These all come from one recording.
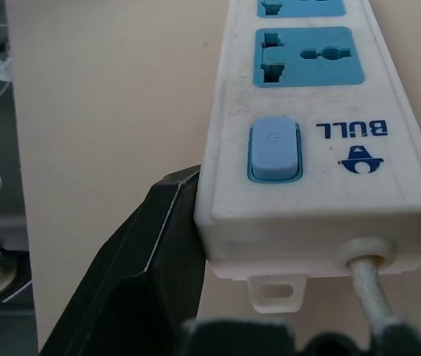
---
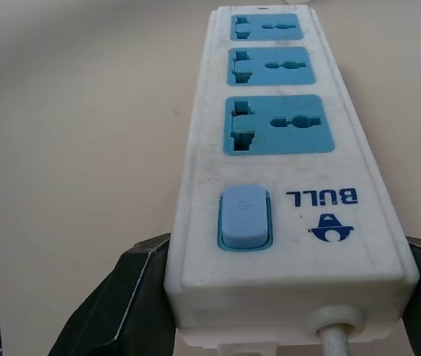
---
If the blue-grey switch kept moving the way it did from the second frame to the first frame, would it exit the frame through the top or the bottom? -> The top.
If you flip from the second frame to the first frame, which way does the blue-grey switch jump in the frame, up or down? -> Up.
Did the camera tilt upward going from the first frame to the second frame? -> Yes.
